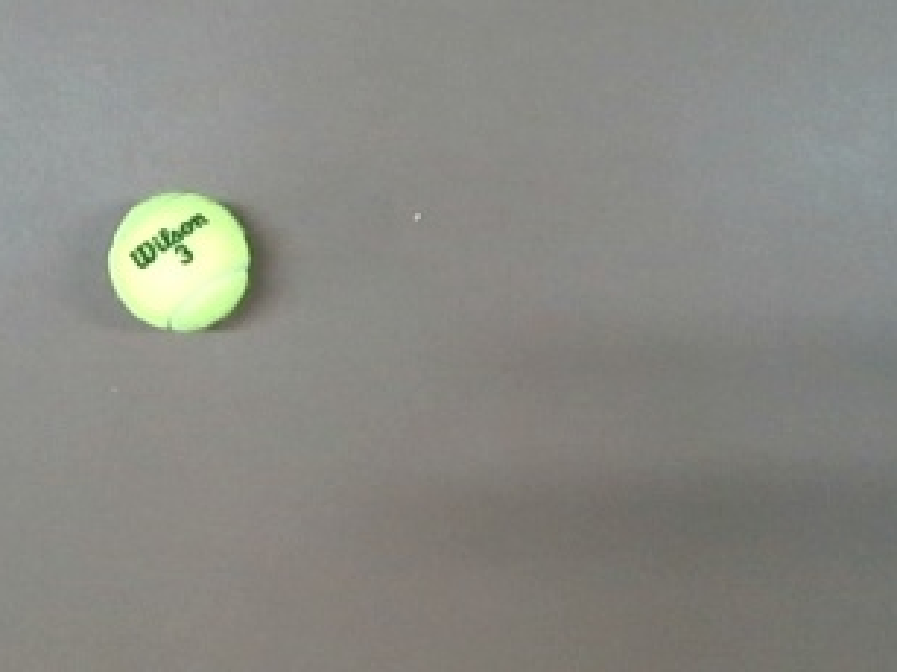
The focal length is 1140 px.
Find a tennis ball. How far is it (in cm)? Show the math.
Position in the image: (179, 264)
Edge pixels: (106, 262), (252, 262)
Span in the image = 252 - 106 = 146 px
True span ~ 7.0 cm
Depth = focal length * true span / span in the image = 1140 * 7.0 / 146 = 54.7 cm
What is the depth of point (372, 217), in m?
0.59
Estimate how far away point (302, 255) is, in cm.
59.4
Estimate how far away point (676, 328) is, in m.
0.60
